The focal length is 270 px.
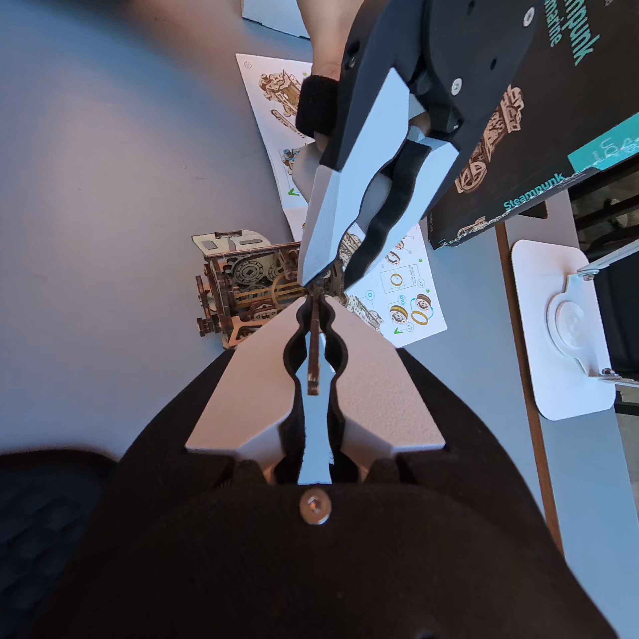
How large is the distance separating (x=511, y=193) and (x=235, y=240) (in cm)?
21.3

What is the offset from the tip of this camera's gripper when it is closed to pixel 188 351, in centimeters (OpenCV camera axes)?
(-9.5, 3.7, 4.4)

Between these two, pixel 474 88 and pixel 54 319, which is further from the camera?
pixel 54 319

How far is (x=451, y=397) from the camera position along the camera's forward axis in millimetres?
77

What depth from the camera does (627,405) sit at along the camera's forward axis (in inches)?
53.61

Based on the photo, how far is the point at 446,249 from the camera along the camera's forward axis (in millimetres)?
305

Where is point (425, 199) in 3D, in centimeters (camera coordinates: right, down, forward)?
(6.2, -7.1, 15.8)

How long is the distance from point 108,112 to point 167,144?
4.3cm

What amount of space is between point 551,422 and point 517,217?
26.4 centimetres

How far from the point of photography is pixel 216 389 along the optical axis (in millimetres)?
79

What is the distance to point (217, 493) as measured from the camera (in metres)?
0.05

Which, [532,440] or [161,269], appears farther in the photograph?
[532,440]

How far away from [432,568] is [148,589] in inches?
1.73

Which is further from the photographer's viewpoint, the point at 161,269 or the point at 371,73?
the point at 161,269

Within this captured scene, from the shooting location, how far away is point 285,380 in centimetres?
8.2

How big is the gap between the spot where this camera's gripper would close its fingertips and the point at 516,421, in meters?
0.30

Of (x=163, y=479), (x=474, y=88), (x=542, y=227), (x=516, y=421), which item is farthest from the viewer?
(x=542, y=227)

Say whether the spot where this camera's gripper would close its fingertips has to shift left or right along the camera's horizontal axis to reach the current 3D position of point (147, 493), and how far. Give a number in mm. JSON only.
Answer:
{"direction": "left", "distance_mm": 34}

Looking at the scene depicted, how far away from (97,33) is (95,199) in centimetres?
13.8

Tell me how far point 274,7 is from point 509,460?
0.38 m

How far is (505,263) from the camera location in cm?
34.0

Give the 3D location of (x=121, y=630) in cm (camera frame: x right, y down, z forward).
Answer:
(-2.8, 4.3, 3.7)

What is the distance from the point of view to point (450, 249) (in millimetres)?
308

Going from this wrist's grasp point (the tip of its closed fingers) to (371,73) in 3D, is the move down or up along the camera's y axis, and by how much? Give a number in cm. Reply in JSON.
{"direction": "up", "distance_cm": 7.8}

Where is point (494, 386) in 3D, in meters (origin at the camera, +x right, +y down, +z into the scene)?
(0.195, 0.075, 0.299)

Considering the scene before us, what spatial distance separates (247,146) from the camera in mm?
238

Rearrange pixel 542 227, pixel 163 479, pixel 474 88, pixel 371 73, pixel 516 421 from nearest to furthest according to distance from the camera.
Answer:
pixel 163 479
pixel 371 73
pixel 474 88
pixel 516 421
pixel 542 227
